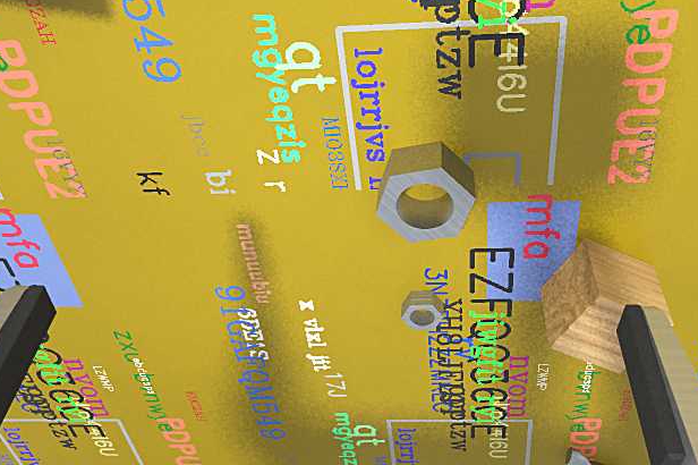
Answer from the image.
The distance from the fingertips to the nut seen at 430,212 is 10.6 cm.
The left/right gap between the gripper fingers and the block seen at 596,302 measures 6.7 cm right.
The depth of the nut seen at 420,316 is 24.9 cm.
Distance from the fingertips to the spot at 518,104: 10.5 cm.
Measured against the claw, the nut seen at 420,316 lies right.
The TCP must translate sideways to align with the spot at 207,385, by 6.8 cm left.
